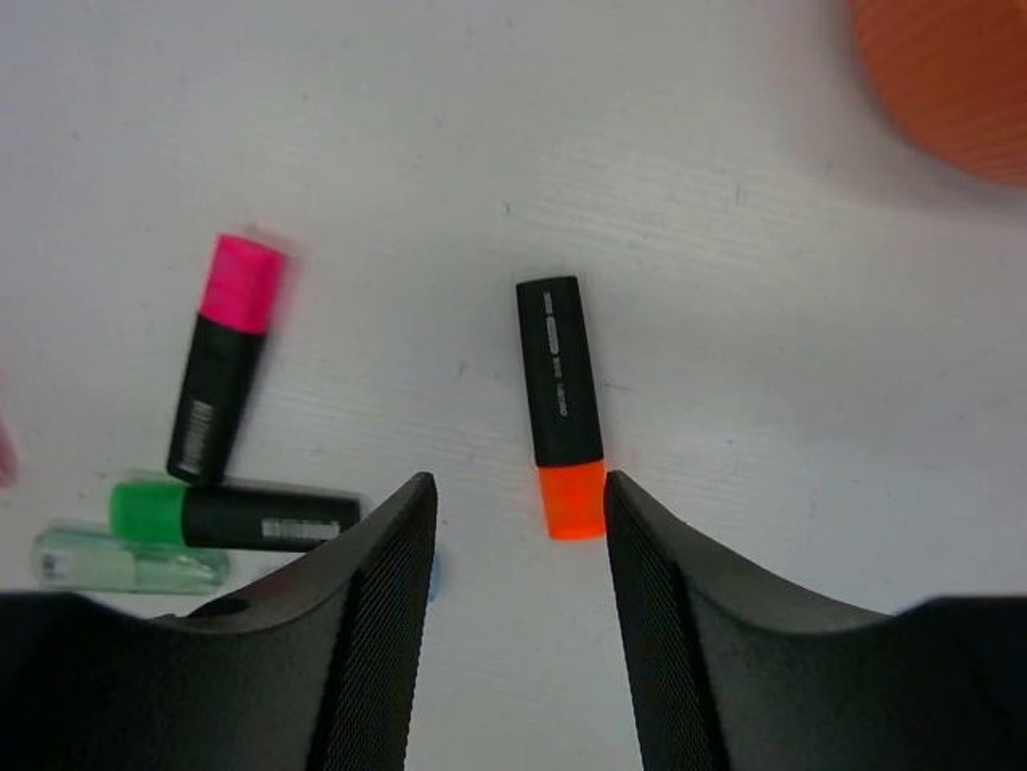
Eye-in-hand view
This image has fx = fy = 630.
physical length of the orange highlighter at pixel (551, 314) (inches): 4.1
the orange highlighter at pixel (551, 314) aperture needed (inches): 1.0
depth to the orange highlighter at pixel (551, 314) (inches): 9.4
